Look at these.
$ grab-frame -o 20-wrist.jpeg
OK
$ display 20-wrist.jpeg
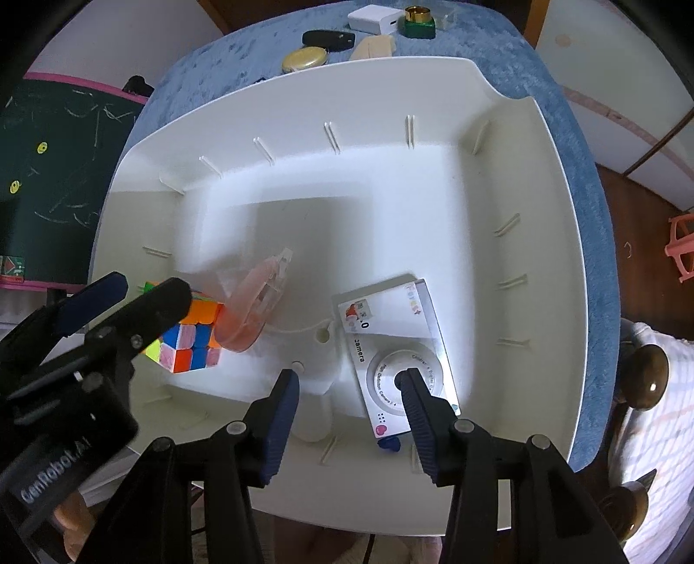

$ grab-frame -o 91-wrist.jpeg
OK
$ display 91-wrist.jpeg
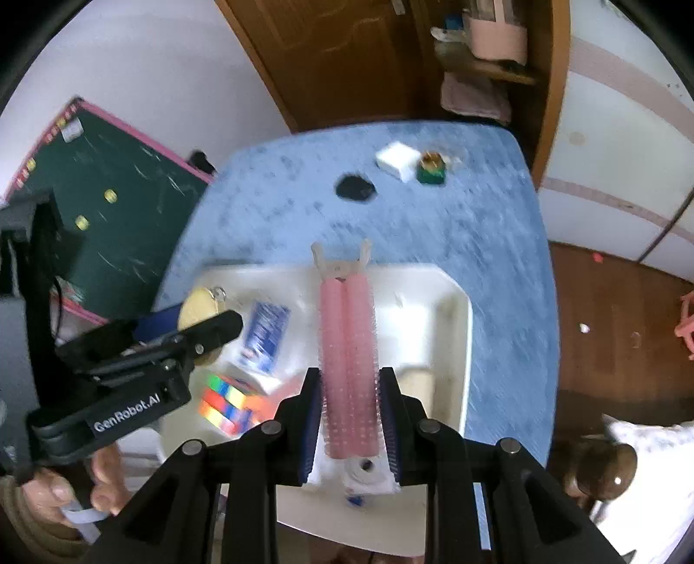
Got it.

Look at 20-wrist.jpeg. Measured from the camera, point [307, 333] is 0.163 m away.
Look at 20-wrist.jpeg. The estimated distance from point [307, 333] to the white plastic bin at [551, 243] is 0.144 m.
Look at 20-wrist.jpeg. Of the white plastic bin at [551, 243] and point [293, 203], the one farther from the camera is point [293, 203].
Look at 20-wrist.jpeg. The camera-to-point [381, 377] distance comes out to 0.147 m.
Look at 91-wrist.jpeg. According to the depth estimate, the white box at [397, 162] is 0.342 m from the camera.
